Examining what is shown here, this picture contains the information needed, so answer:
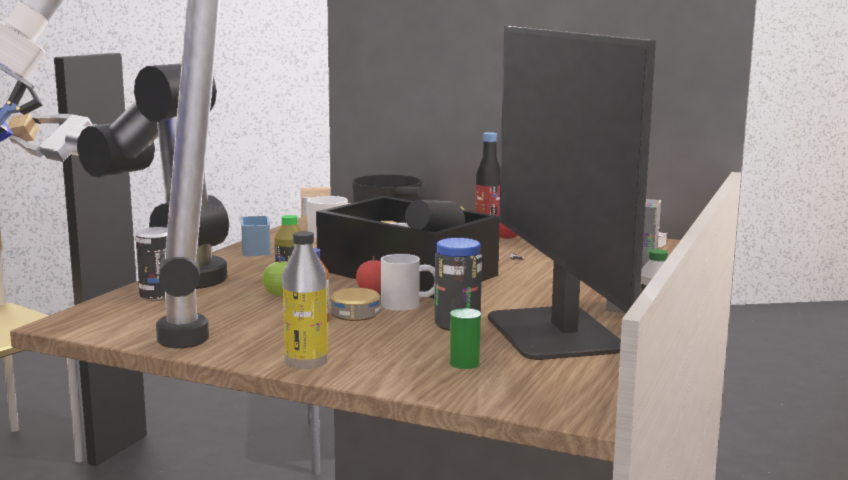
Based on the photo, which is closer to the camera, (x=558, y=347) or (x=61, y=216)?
(x=558, y=347)

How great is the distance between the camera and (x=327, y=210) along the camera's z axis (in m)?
1.931

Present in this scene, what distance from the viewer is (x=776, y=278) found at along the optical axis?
486.5cm

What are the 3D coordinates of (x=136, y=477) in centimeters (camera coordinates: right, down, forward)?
(-90.5, 74.8, 308.5)

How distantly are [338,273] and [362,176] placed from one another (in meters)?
0.565

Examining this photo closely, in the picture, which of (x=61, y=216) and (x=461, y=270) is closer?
(x=461, y=270)

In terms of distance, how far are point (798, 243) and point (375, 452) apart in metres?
2.976

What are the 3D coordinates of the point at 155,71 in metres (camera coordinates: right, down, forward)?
(-0.478, -0.300, 1.742)

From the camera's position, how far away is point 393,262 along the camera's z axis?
1748mm

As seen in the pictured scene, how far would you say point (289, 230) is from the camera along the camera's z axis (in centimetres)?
183.1

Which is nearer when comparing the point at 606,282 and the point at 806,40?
the point at 606,282

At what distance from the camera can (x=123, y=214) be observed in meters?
3.148

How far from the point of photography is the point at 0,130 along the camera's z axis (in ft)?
4.718

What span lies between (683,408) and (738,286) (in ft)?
11.182

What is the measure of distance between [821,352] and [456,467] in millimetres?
2297

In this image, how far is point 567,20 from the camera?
7.284 ft

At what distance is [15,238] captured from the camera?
14.067 ft

